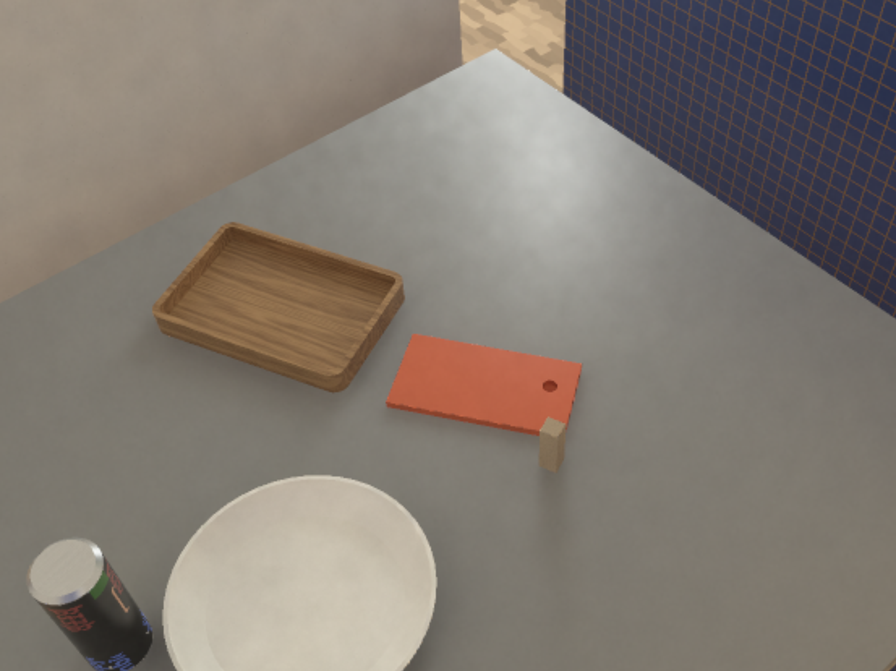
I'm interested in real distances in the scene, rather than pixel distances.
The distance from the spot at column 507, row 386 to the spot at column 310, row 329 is 21.4 centimetres.
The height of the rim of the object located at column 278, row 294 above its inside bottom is 2.0 centimetres.
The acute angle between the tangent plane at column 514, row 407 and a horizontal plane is 0 degrees.
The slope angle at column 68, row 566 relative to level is 0 degrees.
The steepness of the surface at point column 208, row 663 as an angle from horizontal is 27 degrees.
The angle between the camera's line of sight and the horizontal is 50 degrees.
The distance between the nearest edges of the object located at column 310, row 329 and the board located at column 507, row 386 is 3.2 centimetres.
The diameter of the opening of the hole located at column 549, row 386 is 1.4 centimetres.
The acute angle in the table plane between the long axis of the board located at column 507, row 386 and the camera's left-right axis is 16 degrees.
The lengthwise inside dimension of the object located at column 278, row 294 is 20.4 centimetres.
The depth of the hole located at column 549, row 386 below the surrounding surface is 0.7 centimetres.
